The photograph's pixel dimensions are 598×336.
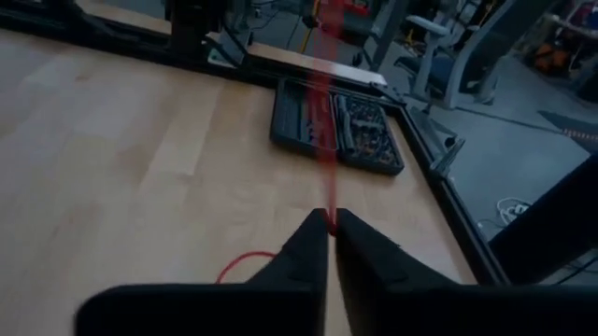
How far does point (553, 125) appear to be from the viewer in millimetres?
3220

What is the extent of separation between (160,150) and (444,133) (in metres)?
2.21

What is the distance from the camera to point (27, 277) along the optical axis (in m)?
0.20

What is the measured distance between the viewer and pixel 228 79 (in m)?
0.48

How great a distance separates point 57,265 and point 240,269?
0.13m

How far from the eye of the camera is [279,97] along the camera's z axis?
17.05 inches

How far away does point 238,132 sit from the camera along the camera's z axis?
38.6 cm

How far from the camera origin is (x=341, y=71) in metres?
0.60

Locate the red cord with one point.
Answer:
(328, 168)

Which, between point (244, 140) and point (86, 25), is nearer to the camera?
point (244, 140)

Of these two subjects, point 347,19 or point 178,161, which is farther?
point 347,19

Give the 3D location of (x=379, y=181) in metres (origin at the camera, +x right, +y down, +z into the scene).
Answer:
(0.100, 0.016, 0.391)

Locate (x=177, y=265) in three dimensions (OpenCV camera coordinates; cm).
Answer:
(-9.8, 7.6, 23.8)

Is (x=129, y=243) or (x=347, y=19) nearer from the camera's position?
(x=129, y=243)

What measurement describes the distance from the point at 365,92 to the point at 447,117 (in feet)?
7.88

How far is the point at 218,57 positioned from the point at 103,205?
0.30 m

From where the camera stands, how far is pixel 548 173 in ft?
7.75

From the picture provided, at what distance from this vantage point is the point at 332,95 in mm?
497
